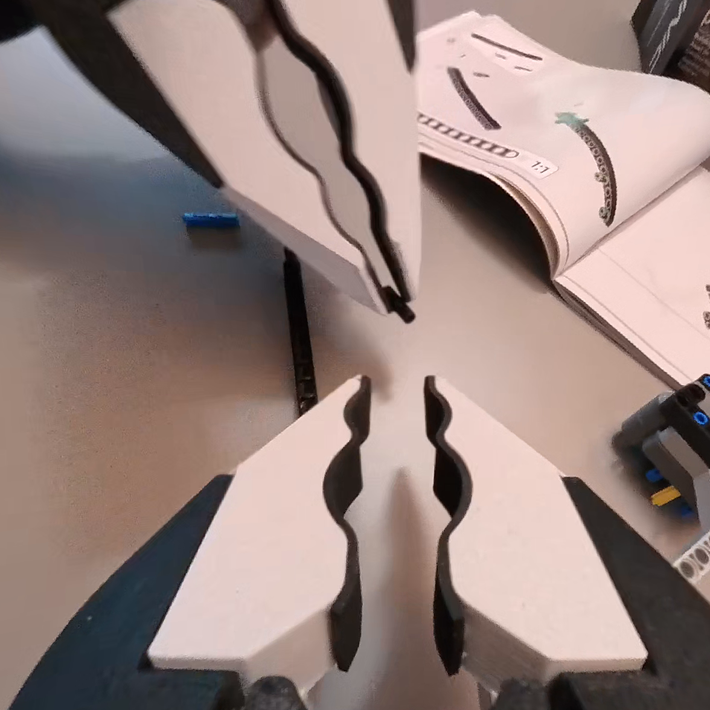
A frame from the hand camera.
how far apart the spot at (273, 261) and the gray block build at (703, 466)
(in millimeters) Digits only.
190

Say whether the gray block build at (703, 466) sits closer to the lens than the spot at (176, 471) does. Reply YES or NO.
YES

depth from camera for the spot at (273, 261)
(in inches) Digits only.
9.2

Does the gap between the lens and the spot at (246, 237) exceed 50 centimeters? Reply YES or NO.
NO

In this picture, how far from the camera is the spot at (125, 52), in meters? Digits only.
0.133

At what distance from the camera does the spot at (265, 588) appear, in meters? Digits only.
0.069

